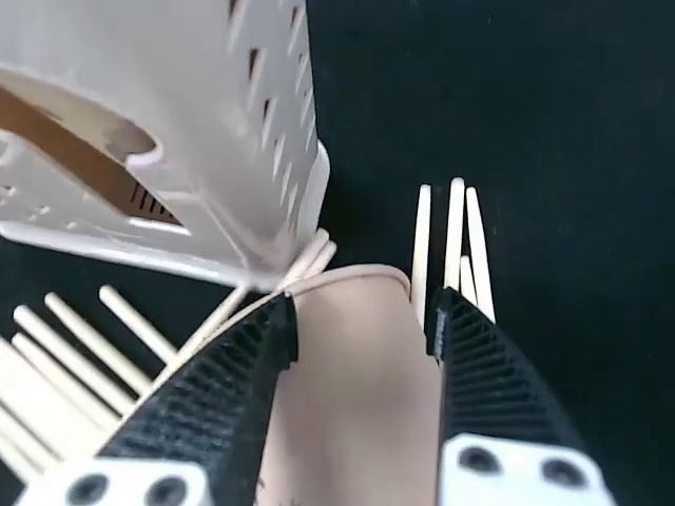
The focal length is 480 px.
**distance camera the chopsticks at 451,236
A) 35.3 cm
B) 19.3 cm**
B)

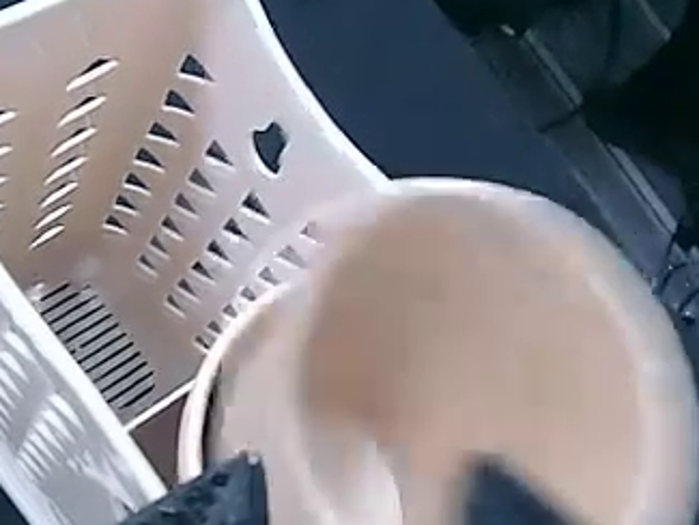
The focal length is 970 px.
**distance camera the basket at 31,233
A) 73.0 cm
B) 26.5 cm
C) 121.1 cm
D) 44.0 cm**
B)

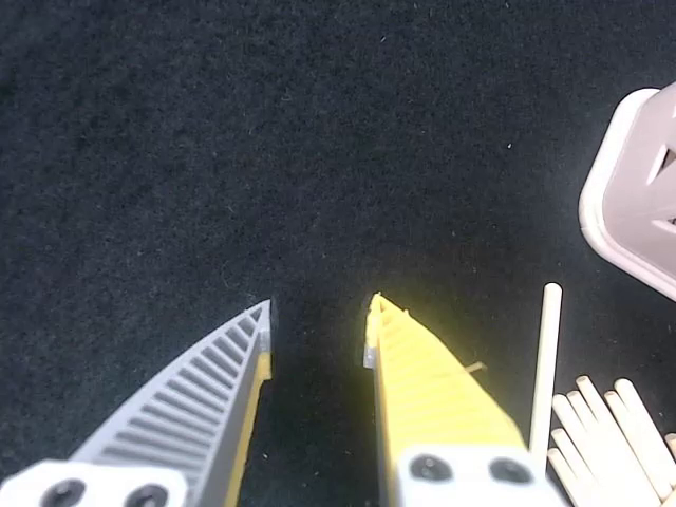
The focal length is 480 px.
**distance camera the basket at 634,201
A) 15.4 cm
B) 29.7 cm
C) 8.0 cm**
A)

